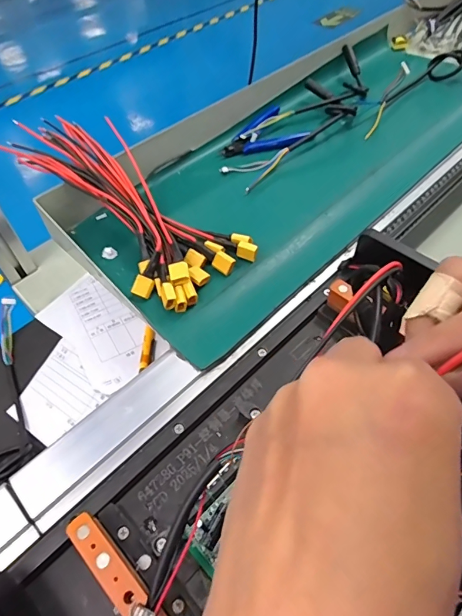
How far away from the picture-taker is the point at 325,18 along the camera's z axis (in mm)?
2393

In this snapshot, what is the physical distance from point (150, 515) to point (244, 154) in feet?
1.253

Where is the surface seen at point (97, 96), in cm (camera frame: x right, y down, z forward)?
(-73.2, -115.7, 226.4)

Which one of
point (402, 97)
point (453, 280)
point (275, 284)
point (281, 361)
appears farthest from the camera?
point (402, 97)

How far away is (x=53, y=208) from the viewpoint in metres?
0.397

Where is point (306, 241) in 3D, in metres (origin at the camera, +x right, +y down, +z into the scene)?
(0.073, -0.064, 0.398)

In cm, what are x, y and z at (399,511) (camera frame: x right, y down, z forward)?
(3.5, 4.3, 8.7)

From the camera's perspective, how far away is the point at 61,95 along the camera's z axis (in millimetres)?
2138

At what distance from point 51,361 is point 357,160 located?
1.329ft

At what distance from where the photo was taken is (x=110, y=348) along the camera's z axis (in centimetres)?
43.6

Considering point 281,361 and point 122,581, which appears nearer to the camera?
point 122,581

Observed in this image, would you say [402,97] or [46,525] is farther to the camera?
[402,97]

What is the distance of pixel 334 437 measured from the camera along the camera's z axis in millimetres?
97

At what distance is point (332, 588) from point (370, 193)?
0.412m

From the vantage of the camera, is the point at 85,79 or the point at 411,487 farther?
the point at 85,79

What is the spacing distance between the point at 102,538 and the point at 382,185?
40.7cm

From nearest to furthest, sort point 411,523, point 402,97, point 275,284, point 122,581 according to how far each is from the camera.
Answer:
point 411,523 → point 122,581 → point 275,284 → point 402,97

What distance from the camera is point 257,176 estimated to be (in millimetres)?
453

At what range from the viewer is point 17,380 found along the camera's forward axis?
0.449m

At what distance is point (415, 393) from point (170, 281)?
0.267 meters

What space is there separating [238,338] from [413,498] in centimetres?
26.0

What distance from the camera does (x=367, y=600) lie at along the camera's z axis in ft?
0.269

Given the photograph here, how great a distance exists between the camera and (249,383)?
1.065 ft
